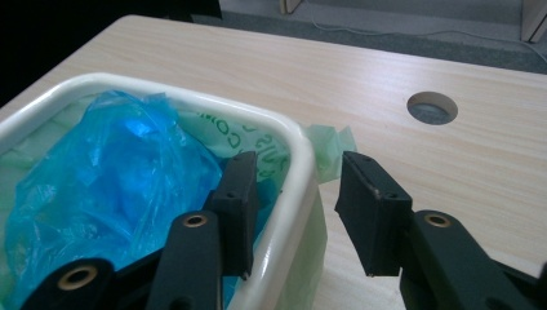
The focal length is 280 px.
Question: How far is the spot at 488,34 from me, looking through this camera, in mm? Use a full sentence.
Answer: From where the picture was taken, the spot at 488,34 is about 1327 mm away.

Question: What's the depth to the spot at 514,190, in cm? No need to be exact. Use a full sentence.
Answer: The spot at 514,190 appears at a camera distance of 24 cm.

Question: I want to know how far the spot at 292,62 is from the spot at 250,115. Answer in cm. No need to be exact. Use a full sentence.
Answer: The real-world distance between the spot at 292,62 and the spot at 250,115 is approximately 27 cm.

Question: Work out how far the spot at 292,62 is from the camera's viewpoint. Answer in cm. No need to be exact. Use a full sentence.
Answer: In camera coordinates, the spot at 292,62 has a depth of 38 cm.

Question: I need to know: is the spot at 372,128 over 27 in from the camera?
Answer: no

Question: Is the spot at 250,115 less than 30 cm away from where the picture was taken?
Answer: yes

